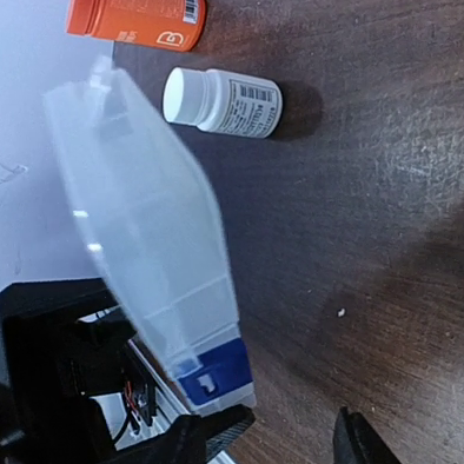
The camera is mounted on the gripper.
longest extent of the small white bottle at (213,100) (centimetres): 6.4
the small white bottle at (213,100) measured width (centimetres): 3.1
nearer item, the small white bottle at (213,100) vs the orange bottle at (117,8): small white bottle
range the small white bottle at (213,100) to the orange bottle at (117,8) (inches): 5.6
